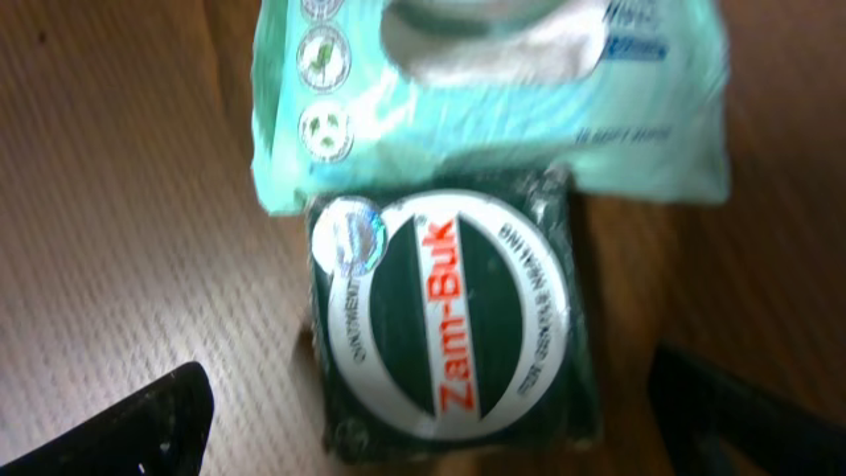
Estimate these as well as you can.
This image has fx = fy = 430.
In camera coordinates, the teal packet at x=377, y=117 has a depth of 93 mm.
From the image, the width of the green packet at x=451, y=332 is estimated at 61 mm.
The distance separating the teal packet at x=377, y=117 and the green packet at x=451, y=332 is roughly 51 mm.
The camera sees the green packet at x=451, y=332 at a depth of 99 mm.
